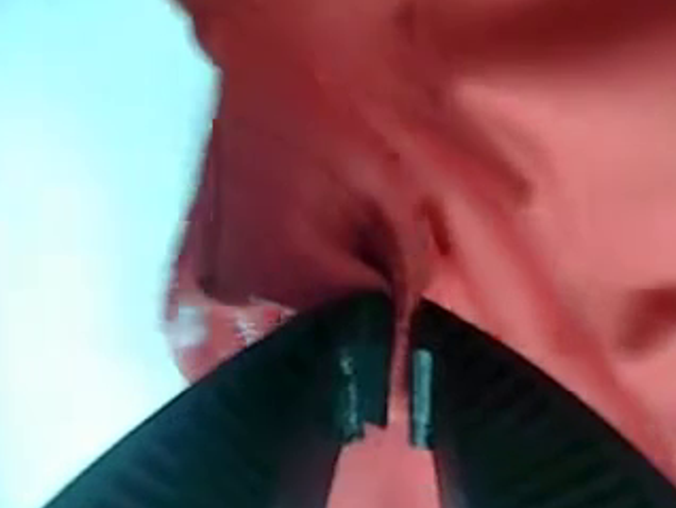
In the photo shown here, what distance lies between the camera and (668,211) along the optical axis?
0.15m

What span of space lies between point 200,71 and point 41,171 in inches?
1.58

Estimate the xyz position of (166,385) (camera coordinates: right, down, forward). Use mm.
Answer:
(-35, 27, 205)

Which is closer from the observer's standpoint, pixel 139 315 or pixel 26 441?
pixel 139 315

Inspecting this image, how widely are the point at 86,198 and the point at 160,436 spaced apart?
0.09 meters

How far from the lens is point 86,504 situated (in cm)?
9.6

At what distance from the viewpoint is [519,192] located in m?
0.15

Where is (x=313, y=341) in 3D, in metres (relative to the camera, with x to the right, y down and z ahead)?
(-0.003, 0.011, 0.125)

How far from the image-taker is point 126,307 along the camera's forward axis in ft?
0.64

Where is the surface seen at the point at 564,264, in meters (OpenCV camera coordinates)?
(0.038, 0.002, 0.157)

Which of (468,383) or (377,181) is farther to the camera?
(377,181)

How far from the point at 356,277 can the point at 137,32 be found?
53 mm

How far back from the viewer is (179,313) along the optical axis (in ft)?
0.62

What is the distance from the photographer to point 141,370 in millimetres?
204

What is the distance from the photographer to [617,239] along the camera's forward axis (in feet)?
0.50

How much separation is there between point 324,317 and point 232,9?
5.0cm

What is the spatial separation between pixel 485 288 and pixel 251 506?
2.88 inches

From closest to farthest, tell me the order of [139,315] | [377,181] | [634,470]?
[634,470] < [377,181] < [139,315]

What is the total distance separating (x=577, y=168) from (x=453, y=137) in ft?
0.06

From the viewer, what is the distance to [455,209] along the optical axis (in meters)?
0.15

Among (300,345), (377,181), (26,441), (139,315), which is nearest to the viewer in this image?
(300,345)

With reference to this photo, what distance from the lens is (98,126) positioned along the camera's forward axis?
171 mm

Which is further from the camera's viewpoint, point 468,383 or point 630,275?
point 630,275
